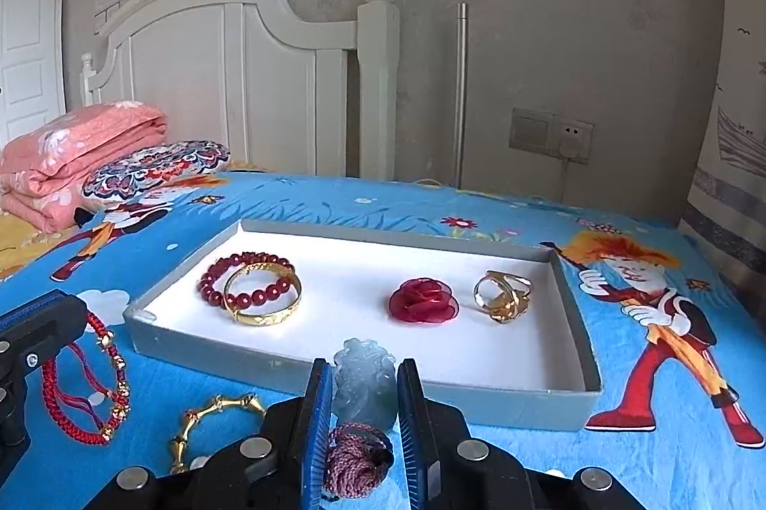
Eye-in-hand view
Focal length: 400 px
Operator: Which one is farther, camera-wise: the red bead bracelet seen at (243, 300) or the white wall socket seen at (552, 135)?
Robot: the white wall socket
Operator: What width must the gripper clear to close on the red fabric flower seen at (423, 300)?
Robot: 3.1 cm
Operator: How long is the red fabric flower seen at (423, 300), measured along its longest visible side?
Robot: 4.7 cm
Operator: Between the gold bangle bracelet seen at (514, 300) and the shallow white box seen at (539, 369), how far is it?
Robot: 5.6 cm
